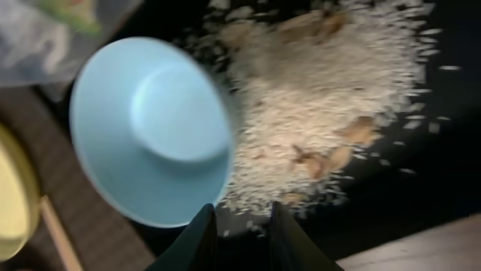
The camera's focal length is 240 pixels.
* **left or right from the fingertips to the light blue bowl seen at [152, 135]:** left
* **the light blue bowl offset from the fingertips along pointing direction:** 11 centimeters
